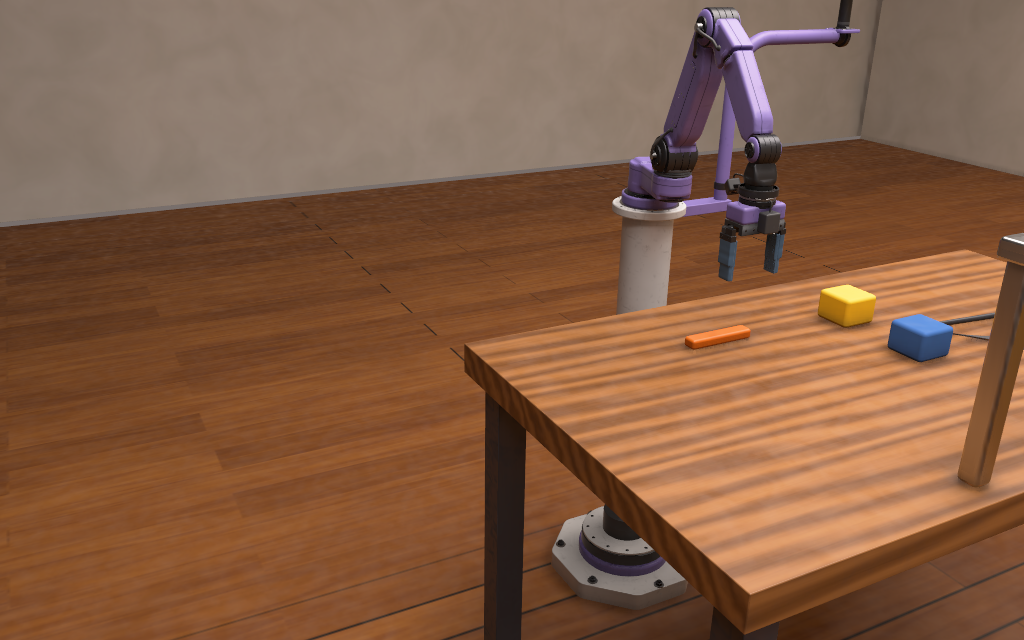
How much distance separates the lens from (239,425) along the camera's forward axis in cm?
307.3

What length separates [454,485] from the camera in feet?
9.03

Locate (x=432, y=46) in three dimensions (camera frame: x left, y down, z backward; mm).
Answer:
(530, -1822, -6048)

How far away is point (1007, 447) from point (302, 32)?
512.2cm

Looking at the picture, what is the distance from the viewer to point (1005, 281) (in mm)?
1174

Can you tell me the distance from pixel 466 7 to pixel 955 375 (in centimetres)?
507.8

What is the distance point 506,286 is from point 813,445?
3062 mm

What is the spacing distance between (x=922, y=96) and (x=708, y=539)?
23.910 ft

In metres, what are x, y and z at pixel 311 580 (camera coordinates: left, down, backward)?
(0.514, 0.668, -2.329)

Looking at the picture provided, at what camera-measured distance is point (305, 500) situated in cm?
266.4

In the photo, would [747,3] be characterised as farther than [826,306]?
Yes

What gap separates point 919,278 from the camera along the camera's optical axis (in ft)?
6.87

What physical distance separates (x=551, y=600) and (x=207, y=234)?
139.34 inches

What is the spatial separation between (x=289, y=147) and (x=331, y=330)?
7.885 ft

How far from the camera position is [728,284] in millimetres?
4456

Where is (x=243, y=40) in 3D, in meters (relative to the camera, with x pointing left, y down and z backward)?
(1.624, -1.691, -5.492)

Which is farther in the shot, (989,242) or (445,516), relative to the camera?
(989,242)

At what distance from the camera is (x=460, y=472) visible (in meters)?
2.82

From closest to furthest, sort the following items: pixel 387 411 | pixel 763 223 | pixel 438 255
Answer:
pixel 763 223 < pixel 387 411 < pixel 438 255

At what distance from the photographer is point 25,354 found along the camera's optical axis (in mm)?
3571

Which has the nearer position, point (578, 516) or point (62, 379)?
point (578, 516)

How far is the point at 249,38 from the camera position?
5504 mm

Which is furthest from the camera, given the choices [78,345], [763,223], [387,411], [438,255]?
[438,255]
